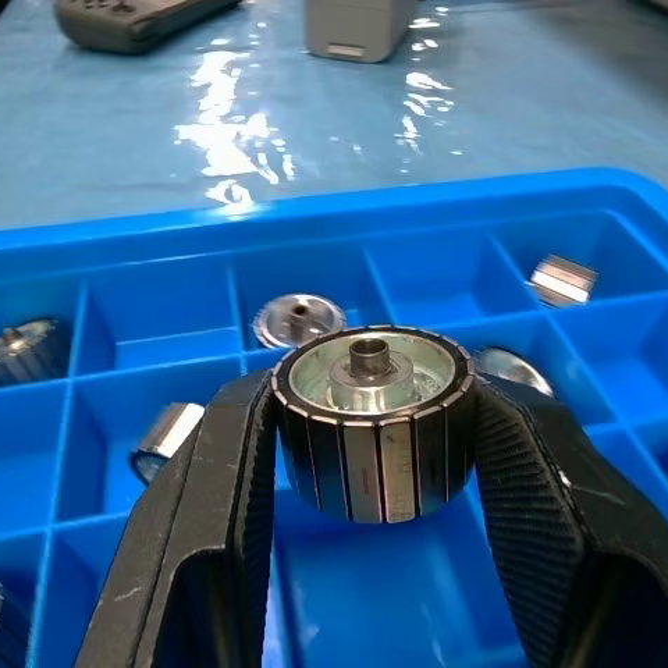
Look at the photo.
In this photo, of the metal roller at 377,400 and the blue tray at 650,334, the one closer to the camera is the metal roller.
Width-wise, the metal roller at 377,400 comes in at 3 cm.
